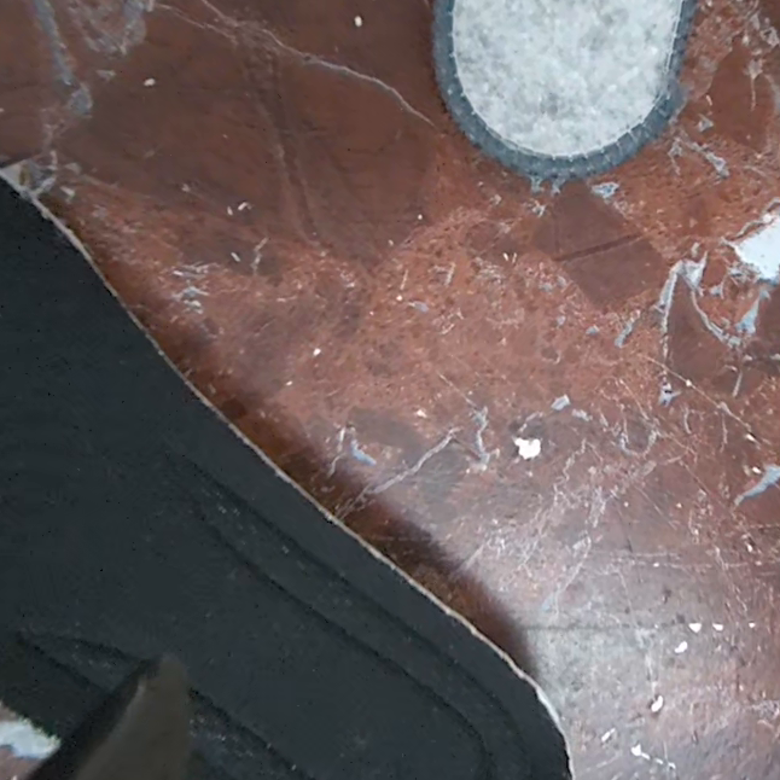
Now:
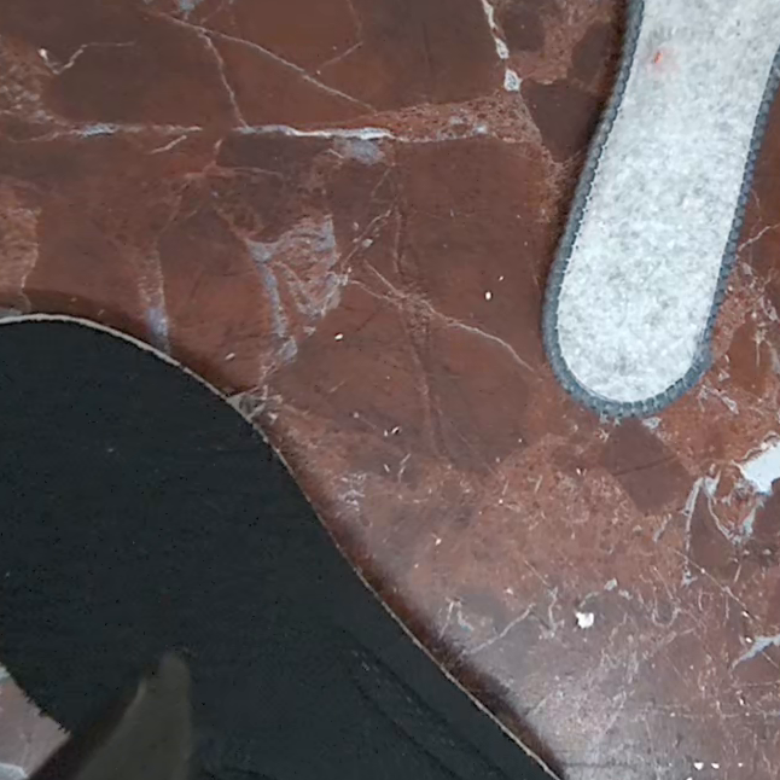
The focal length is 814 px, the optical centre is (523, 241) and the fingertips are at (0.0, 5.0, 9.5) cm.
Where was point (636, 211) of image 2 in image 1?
out of view
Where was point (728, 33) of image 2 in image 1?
out of view
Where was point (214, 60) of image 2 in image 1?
out of view
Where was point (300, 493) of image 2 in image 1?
[108, 290]
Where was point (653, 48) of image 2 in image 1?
out of view
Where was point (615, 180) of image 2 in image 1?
out of view
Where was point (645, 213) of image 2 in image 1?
out of view
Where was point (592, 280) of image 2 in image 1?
out of view
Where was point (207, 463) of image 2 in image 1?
out of view
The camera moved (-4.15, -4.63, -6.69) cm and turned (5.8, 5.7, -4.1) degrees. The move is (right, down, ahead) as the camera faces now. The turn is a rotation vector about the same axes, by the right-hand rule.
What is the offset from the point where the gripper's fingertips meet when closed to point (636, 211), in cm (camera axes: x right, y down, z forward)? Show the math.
Match in image 1: out of view, so can't triangulate
Estimated depth ≈ 25.6 cm
Right of the camera = (x − centre x) × depth / focal length = (636 − 523) × 25.6 / 814 = 3.6 cm
Down from the camera = (y − centre y) × depth / focal length = (211 − 241) × 25.6 / 814 = -0.9 cm
Offset = (right, down, depth) − fingertips = (3.6, -0.9, 25.6) − (0.0, 5.0, 9.5) = (3.6, -5.9, 16.1) cm
Would closing now pinch that exact spot? no
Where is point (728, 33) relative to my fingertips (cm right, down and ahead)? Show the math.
Match in image 1: out of view, so can't triangulate
Estimated depth ≈ 26.7 cm
Right of the camera ≈ 6.7 cm
Down from the camera ≈ -6.4 cm
Offset = (right, down, depth) − fingertips = (6.7, -6.4, 26.7) − (0.0, 5.0, 9.5) = (6.7, -11.4, 17.2) cm
Would closing now pinch that exact spot? no
